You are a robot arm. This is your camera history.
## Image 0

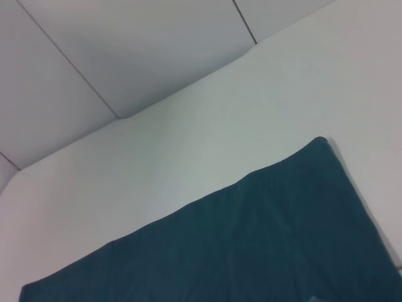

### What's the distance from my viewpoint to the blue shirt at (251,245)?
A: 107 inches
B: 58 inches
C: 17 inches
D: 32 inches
C

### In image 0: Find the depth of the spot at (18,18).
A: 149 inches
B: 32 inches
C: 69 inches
B

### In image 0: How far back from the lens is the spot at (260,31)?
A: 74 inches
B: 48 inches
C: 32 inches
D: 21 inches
C

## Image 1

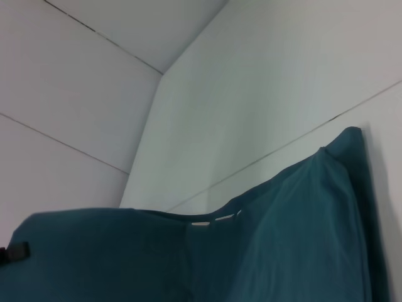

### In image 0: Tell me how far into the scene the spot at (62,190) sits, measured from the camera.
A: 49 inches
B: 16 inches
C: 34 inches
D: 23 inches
C

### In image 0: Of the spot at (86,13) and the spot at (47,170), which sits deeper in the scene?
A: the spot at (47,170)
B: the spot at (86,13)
A

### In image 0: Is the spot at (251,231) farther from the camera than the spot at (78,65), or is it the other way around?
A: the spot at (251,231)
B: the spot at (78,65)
B

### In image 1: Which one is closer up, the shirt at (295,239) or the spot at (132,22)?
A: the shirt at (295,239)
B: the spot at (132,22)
A

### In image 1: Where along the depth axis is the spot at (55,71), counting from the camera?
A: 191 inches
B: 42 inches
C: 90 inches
B

